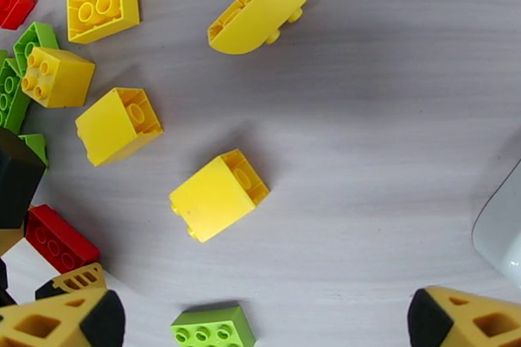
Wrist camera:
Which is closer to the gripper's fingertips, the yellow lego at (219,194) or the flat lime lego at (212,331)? yellow lego
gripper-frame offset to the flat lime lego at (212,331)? left 40 mm; down 118 mm; forward 65 mm
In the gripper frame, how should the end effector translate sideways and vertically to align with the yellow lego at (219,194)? left 29 mm; down 24 mm
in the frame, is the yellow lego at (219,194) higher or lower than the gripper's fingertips higher
